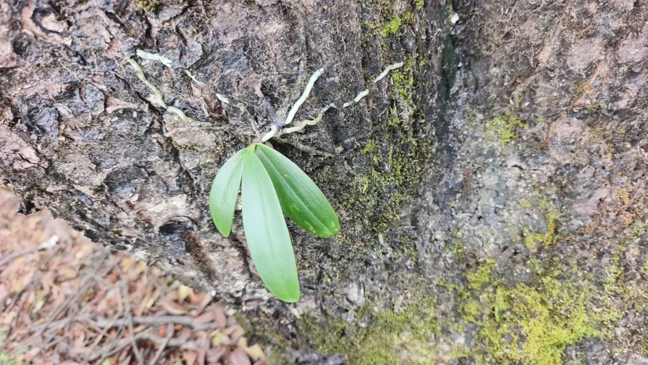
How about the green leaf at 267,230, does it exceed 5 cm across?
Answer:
No
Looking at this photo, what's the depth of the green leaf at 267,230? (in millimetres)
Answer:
228 mm
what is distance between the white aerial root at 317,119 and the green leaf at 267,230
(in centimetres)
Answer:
6.5 cm
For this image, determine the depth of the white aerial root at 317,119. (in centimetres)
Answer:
24.8 cm
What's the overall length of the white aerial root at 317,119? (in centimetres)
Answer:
8.3 cm
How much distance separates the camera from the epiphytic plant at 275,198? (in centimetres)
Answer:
22.4 cm
